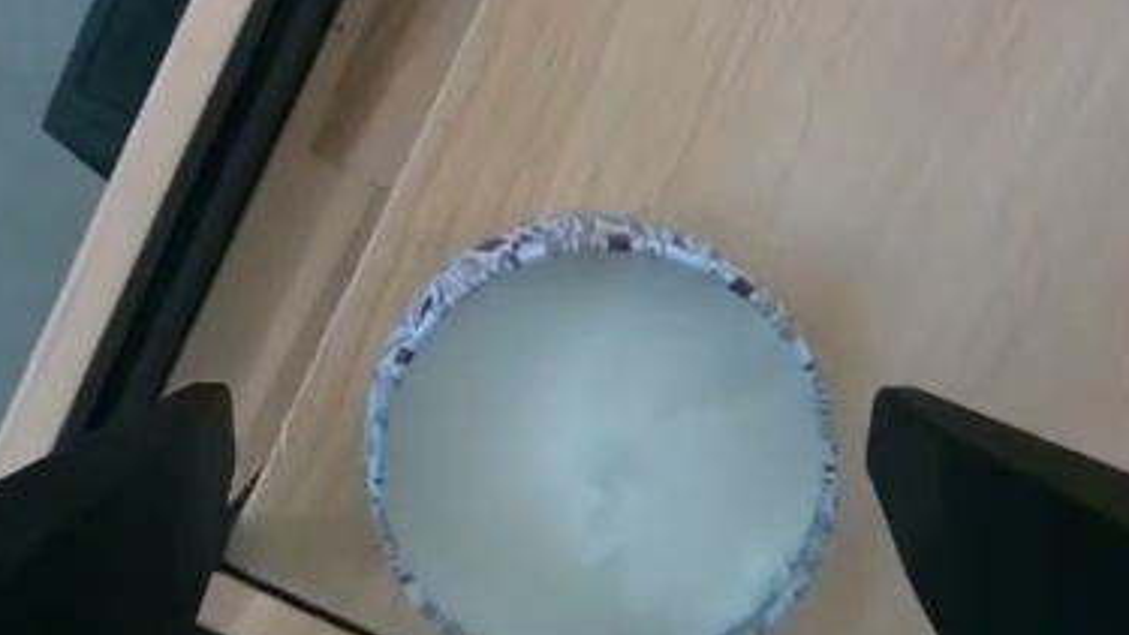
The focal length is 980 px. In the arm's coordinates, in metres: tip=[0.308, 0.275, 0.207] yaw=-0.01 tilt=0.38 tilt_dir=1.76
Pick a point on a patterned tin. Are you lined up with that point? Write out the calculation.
Patterned tin: at (597, 452)
Where the gripper would land: (557, 397)
Gap right in the picture ≈ 0.005 m
Gap up in the picture ≈ -0.007 m
Picture right, in the arm's axes = (cos(yaw), sin(yaw)) = (cos(-0.01), sin(-0.01)) = (1.000, -0.010)
Picture up, in the arm's axes = (-sin(yaw), cos(yaw)) = (0.010, 1.000)
Move = gap right * picture right + gap up * picture up = 0.005 * (1.000, -0.010) + (-0.007) * (0.010, 1.000) = (0.005, -0.007) m
Goal = tip + move = (0.308, 0.275) + (0.005, -0.007) = (0.313, 0.268) m
Distance to move = sqrt(0.005^2 + (-0.007)^2) = 0.009 m
Lined up (within 0.02 m)? 0.009 < 0.02, so yes
